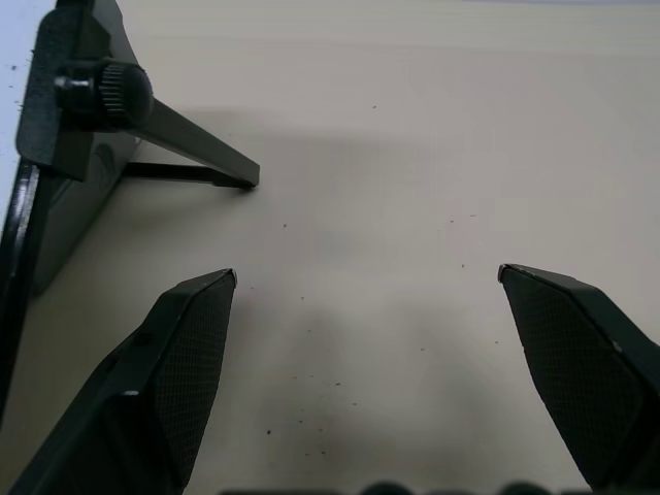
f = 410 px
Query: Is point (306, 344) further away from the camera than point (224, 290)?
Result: yes
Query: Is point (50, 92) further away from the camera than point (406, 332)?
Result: no
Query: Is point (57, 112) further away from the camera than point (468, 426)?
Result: no
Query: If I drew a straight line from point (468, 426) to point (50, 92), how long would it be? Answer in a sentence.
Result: It's about 12.6 cm.
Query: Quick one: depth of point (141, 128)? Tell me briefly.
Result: Roughly 9.3 cm from the viewpoint.
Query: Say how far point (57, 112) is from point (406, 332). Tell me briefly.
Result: roughly 10.8 cm
